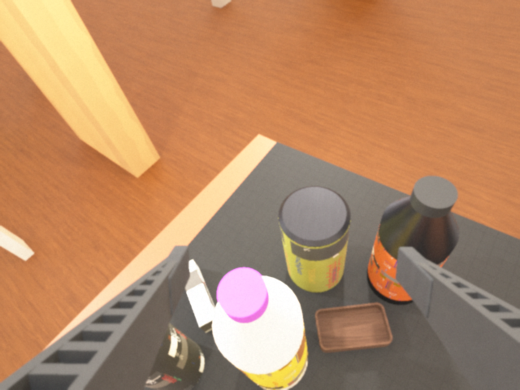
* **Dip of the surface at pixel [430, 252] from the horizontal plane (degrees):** 61°
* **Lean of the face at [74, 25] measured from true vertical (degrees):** 0°
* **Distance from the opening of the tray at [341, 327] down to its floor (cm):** 1.1 centimetres
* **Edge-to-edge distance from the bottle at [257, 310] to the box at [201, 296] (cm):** 3.6 centimetres
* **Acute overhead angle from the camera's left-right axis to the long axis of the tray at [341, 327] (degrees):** 4°
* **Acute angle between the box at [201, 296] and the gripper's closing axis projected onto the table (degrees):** 63°
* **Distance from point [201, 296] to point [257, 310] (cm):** 20.0 centimetres
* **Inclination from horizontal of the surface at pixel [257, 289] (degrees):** 0°
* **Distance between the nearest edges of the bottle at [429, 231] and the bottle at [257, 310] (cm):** 9.4 centimetres
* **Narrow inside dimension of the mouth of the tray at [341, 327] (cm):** 3.7 centimetres
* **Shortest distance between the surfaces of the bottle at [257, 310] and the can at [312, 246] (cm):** 4.3 centimetres
